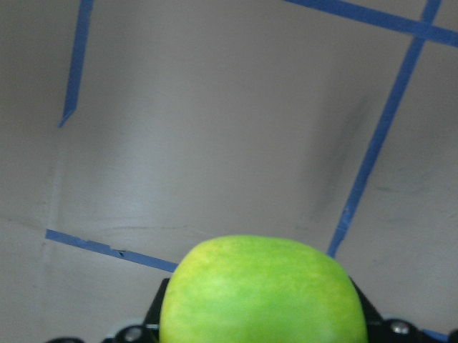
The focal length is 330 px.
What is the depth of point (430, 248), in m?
0.280
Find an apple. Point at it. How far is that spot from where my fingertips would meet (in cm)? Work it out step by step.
Where the fingertips would meet: pixel (254, 291), depth: about 16.0 cm
Apple: pixel (242, 289), depth: about 14.4 cm
Ahead = object depth - fingertip depth = 14.4 - 16.0 = -1.6 cm
Right of the fingertips: about -0.7 cm
Down from the fingertips: about -0.7 cm
Straight-line distance = sqrt(ahead^2 + right^2 + down^2) = sqrt((-1.6)^2 + (-0.7)^2 + (-0.7)^2) = 1.9 cm
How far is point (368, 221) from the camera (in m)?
0.278
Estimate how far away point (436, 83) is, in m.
0.248
